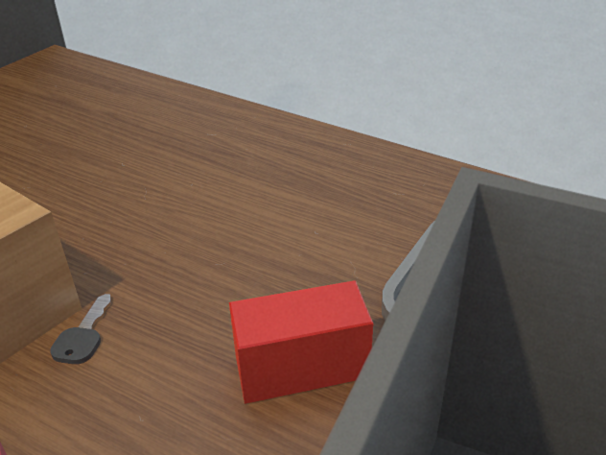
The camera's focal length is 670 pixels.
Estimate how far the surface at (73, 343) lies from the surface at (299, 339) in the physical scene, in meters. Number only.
0.12
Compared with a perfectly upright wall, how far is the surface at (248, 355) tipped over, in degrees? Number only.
0
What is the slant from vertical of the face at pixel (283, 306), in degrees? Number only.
90
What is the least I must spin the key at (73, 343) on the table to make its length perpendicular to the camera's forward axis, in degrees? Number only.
77
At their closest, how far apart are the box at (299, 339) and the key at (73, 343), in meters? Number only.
0.07
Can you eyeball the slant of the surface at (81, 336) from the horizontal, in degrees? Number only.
0
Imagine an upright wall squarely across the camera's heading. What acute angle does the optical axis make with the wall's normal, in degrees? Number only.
38
